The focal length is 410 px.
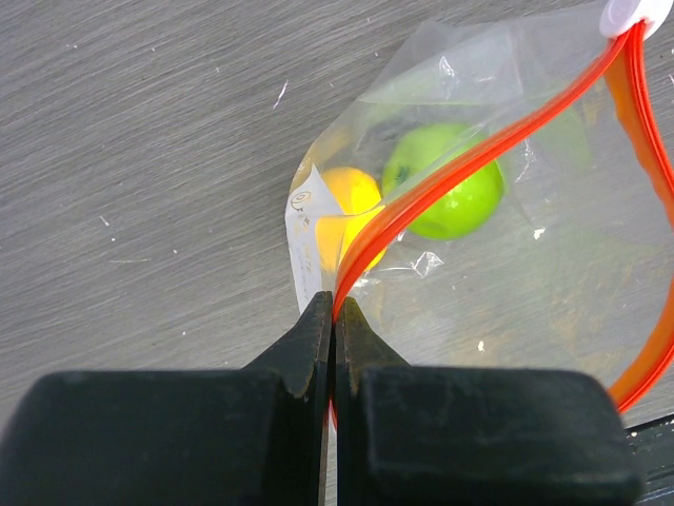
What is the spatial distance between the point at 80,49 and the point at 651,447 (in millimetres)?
595

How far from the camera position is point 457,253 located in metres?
0.35

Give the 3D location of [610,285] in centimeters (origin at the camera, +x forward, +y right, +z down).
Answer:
(34.4, 23.0, 2.5)

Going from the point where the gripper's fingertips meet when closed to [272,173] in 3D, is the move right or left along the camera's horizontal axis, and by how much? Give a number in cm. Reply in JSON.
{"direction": "left", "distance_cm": 5.2}

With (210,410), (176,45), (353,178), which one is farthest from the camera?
(176,45)

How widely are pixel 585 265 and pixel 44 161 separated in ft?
1.53

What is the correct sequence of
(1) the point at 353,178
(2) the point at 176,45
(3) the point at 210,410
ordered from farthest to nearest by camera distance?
(2) the point at 176,45
(1) the point at 353,178
(3) the point at 210,410

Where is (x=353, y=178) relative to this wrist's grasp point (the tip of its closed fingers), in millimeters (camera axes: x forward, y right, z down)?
(157, 14, -73)

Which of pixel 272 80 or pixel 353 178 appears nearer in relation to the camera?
pixel 353 178

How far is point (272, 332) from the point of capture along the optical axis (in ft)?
1.19

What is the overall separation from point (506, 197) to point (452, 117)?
79 millimetres

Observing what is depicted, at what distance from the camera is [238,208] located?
34.9 centimetres

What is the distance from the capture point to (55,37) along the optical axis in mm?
337

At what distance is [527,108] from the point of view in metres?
0.33

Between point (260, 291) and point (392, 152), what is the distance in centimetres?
16.0

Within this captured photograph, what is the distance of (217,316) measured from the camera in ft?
1.19

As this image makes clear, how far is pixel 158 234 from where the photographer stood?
1.164 feet

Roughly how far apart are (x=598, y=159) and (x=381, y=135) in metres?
0.18

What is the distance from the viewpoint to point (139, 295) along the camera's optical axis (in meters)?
0.36

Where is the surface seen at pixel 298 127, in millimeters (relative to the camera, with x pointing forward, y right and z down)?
(339, -32, -105)

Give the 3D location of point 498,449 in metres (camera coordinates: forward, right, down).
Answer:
(0.030, 0.012, 0.014)

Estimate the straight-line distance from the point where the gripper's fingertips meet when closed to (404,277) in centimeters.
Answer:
21.0

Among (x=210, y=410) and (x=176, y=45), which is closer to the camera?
(x=210, y=410)

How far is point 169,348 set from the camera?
1.205 feet

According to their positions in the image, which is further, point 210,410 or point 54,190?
point 54,190

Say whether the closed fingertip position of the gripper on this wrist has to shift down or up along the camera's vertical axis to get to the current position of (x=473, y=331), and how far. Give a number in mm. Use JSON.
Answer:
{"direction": "down", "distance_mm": 49}

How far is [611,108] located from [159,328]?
420 millimetres
